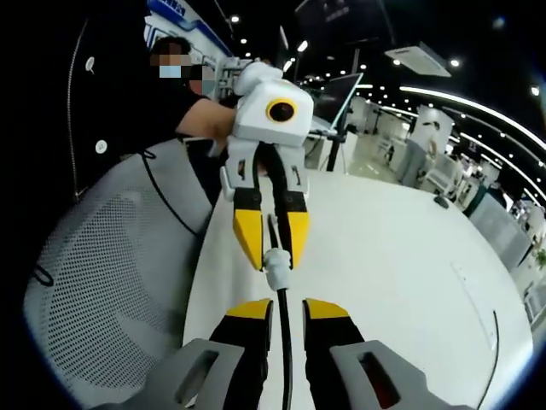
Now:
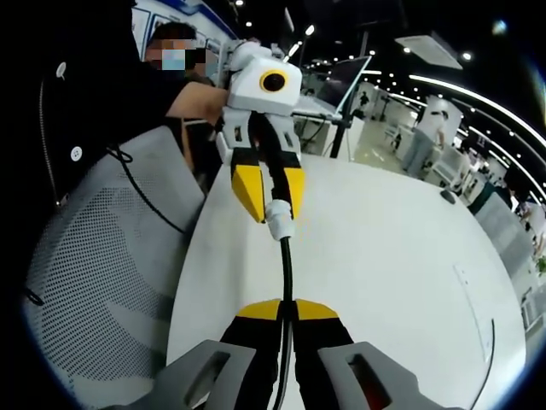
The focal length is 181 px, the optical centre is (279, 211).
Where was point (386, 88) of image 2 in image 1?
[378, 101]
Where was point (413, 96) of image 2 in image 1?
[404, 108]
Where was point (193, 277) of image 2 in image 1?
[206, 280]
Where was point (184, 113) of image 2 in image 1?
[193, 130]
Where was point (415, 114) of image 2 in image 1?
[407, 126]
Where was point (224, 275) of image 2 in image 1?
[237, 278]
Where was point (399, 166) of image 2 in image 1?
[394, 177]
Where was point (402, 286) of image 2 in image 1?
[402, 283]
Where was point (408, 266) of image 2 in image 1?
[406, 265]
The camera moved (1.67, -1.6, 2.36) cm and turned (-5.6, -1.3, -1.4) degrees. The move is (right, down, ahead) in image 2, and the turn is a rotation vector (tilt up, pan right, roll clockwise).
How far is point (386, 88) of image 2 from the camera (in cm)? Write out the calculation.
In image 1: (378, 101)
Lens distortion: too large to triangulate
Depth ≈ 395.5 cm
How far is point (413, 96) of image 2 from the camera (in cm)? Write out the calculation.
In image 1: (404, 108)
Lens distortion: too large to triangulate
Depth ≈ 344.6 cm
